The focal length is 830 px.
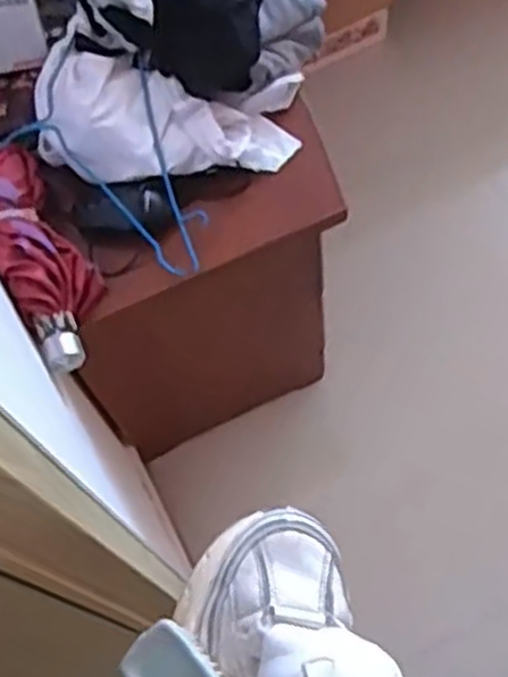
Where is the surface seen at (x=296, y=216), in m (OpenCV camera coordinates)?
(0.048, -0.129, 0.944)

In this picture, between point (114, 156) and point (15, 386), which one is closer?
point (15, 386)

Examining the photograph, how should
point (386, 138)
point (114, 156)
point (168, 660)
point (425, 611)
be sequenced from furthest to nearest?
point (386, 138)
point (425, 611)
point (114, 156)
point (168, 660)

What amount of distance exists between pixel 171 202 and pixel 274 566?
0.565 meters

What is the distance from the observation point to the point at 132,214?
932mm

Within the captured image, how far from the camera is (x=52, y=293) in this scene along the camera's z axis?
2.860 feet

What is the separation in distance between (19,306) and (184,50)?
1.055 feet

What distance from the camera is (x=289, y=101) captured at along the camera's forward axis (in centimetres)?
99.7

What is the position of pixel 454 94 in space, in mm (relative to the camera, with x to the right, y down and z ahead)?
(425, -503, 1834)

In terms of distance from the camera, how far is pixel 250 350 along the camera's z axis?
1253 mm

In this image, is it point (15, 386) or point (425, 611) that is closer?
point (15, 386)

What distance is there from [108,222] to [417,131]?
109.9 cm

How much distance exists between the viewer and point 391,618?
4.412ft

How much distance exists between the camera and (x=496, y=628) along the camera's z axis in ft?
4.072

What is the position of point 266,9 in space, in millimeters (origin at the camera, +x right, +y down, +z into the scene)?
(16, -344, 961)

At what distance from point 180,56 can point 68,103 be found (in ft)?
0.423

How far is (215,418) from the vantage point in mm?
1330

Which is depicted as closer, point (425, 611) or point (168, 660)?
point (168, 660)

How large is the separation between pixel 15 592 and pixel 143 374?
0.538 meters

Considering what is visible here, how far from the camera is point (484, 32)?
5.770 ft

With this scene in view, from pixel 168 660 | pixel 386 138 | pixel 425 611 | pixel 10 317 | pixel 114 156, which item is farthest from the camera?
pixel 386 138

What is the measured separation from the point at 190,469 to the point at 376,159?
86.3cm

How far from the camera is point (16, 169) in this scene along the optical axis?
92.9 centimetres
